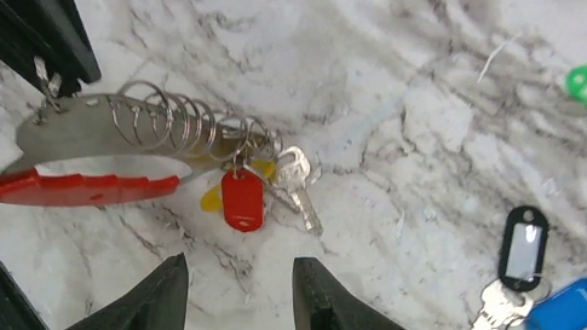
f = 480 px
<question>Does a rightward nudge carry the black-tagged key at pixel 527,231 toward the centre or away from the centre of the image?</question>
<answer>away from the centre</answer>
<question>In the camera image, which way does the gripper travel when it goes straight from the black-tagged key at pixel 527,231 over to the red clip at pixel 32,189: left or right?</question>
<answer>left</answer>
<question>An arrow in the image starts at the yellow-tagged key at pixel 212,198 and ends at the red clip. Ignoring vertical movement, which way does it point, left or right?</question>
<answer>left</answer>
